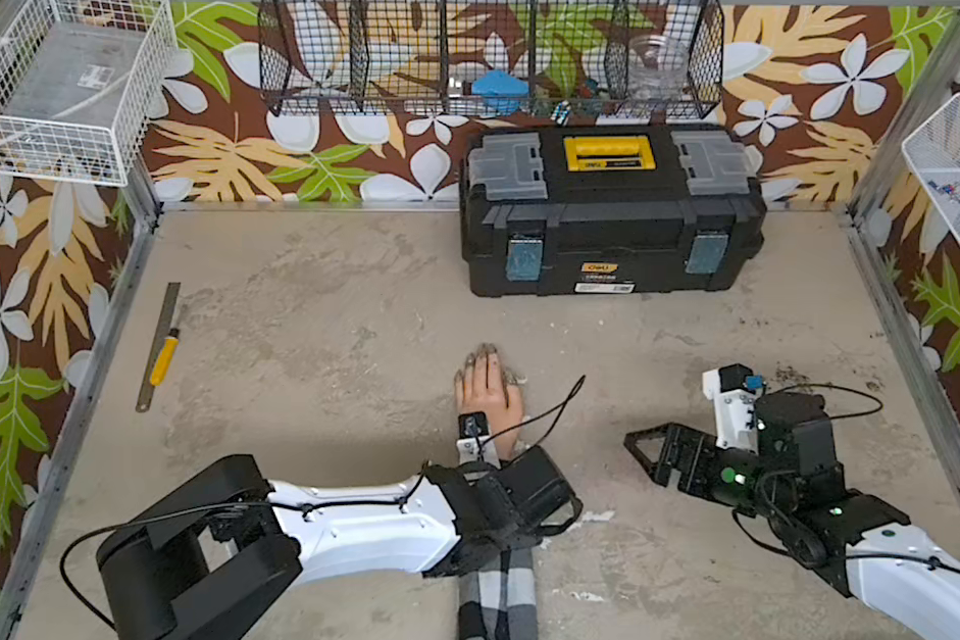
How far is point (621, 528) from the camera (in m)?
0.90
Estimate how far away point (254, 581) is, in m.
0.44
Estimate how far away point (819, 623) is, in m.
0.83
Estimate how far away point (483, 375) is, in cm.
100.0
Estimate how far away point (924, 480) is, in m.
0.94
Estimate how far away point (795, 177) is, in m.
1.23
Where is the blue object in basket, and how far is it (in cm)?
(496, 87), 96.2 cm
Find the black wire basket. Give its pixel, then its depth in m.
(559, 34), 0.995 m
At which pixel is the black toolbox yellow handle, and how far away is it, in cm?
(621, 207), 99.0 cm
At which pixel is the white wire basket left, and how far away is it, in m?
(60, 81), 0.868 m
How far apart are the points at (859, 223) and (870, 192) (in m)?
0.06
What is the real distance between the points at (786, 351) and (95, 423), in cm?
95.7
